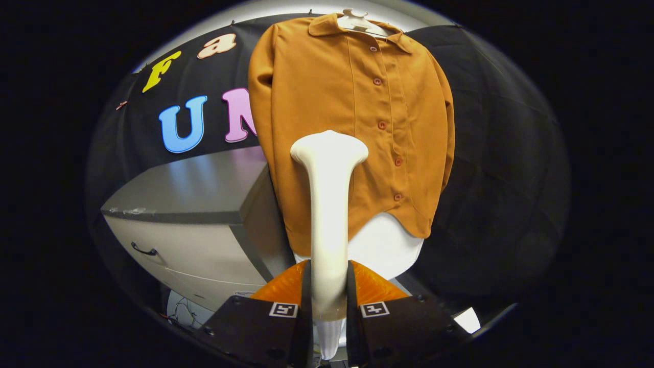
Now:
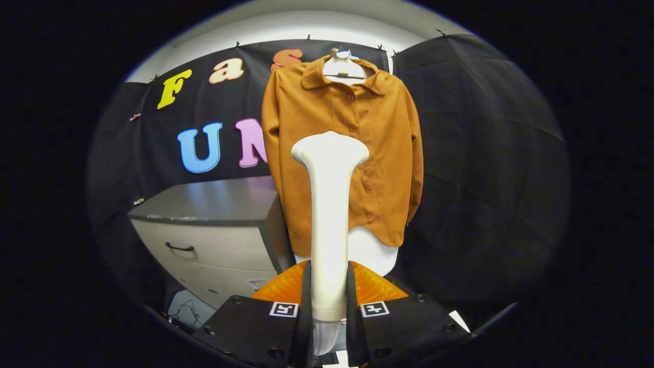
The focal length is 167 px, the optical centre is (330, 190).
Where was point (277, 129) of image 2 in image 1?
[269, 77]
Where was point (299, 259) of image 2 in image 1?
[299, 258]
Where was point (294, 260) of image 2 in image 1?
[292, 258]
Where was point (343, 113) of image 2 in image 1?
[365, 62]
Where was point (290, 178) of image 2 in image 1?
[285, 141]
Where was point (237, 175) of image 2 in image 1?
[223, 149]
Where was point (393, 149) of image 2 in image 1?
[426, 113]
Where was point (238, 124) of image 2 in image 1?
[225, 95]
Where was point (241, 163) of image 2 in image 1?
[228, 138]
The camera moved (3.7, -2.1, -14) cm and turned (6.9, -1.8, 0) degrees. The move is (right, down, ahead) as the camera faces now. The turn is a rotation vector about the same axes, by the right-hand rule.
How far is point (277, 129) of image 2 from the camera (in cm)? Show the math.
In image 1: (269, 77)
Lens distortion: too large to triangulate
Estimated depth: about 37.9 cm
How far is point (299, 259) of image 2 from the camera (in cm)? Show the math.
In image 1: (299, 258)
Lens distortion: too large to triangulate
Estimated depth: about 45.0 cm
